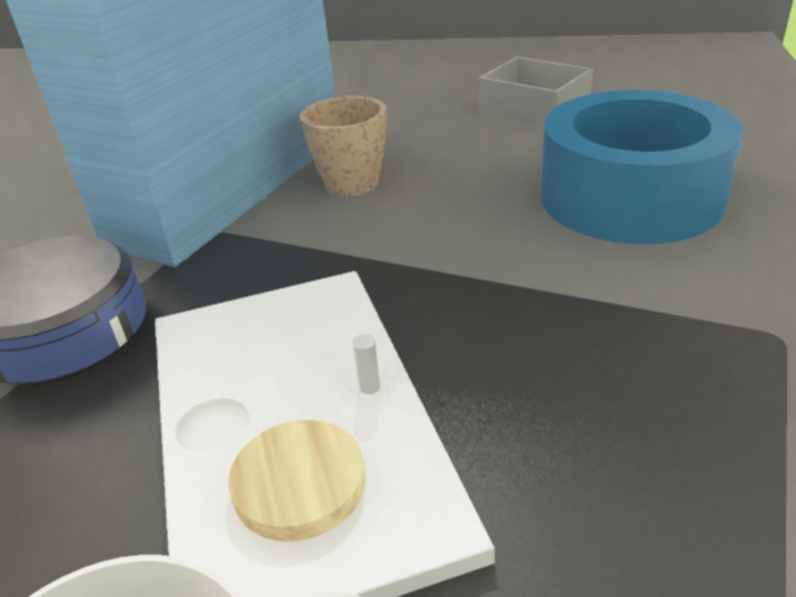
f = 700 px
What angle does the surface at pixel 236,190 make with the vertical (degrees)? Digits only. 0
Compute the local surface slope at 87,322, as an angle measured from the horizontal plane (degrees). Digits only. 89
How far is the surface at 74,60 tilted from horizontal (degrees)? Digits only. 90
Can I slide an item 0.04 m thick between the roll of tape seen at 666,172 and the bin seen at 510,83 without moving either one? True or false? True
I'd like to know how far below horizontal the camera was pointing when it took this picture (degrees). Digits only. 36
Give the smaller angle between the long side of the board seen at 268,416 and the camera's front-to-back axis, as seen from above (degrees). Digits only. 15
